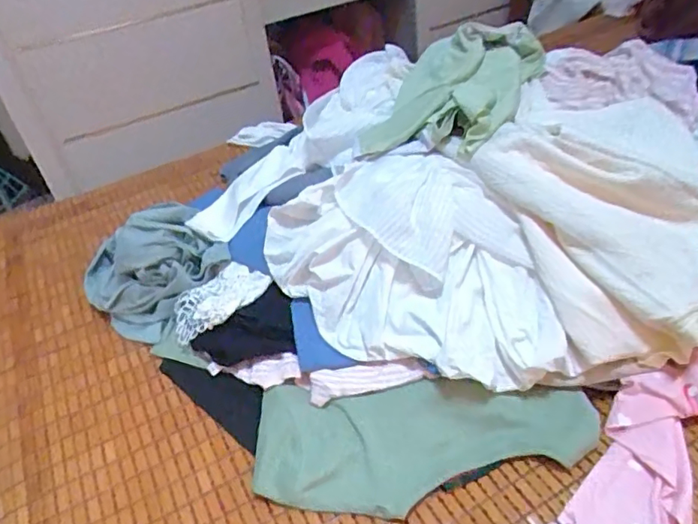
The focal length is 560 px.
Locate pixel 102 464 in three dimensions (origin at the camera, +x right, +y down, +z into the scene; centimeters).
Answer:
(-27.8, 22.8, 63.4)

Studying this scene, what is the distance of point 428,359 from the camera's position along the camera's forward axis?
63.0cm

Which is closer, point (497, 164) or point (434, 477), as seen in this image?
point (434, 477)

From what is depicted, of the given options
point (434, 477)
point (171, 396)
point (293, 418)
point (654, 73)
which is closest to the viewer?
point (434, 477)

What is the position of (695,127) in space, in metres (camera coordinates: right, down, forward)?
(0.464, -0.180, 0.753)

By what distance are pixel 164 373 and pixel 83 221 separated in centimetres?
46.9

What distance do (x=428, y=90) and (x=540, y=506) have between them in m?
0.564

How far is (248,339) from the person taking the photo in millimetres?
726

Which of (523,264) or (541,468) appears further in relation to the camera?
(523,264)

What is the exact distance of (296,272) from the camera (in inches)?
29.10

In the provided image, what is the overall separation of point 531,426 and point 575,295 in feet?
0.502

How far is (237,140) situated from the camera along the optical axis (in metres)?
1.214

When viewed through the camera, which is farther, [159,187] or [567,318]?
[159,187]

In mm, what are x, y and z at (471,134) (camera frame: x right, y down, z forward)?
(155, -162, 711)

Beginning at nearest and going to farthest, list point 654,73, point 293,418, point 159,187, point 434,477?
point 434,477
point 293,418
point 654,73
point 159,187

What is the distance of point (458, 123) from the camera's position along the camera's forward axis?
747 mm

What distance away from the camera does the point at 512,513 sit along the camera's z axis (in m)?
0.550

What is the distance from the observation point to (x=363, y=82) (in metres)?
0.927

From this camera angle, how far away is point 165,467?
0.627 metres

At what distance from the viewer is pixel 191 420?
26.64 inches

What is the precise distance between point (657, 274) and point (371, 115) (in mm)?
479

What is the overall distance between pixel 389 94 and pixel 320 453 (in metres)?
0.564

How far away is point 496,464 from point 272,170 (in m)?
0.539
